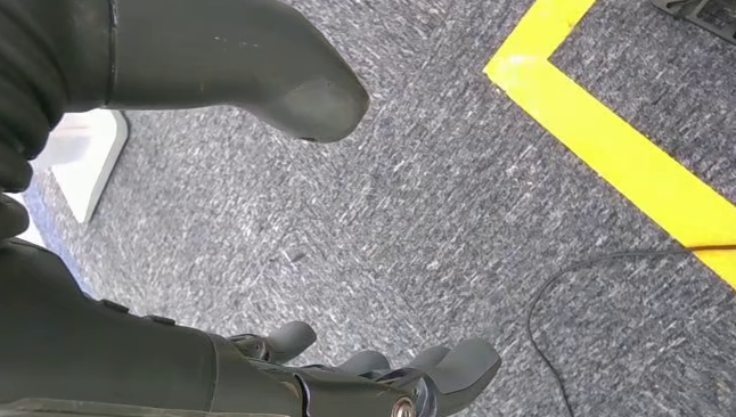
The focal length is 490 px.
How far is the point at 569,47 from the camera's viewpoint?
0.574 meters

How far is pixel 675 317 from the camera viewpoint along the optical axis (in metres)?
0.514

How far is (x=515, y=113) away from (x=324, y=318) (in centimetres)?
41.3

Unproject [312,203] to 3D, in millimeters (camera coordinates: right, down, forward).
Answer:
(-87, -7, 776)

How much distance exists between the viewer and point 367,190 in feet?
2.363

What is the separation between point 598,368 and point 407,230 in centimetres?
29.1

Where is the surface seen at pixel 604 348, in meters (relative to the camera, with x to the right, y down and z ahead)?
(0.270, 0.159, 0.551)

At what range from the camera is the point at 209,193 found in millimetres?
907

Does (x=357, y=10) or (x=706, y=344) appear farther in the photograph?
(x=357, y=10)

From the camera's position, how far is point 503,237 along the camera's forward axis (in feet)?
2.017

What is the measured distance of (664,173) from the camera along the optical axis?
52.0 centimetres

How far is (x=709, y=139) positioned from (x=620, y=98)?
0.317 feet

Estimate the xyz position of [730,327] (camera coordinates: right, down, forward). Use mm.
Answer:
(367, 121, 488)

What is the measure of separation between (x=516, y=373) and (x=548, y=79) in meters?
0.360

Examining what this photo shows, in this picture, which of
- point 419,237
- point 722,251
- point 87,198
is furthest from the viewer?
point 87,198

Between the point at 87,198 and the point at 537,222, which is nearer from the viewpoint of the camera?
the point at 537,222

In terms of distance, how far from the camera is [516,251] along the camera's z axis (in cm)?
60.5

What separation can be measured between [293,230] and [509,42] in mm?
423

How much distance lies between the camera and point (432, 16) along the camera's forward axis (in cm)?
66.8

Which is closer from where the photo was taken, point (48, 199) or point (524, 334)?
point (524, 334)

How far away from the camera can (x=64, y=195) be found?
1197 mm

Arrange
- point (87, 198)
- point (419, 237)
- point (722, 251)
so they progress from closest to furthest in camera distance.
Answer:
point (722, 251), point (419, 237), point (87, 198)

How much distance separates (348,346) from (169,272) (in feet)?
1.458
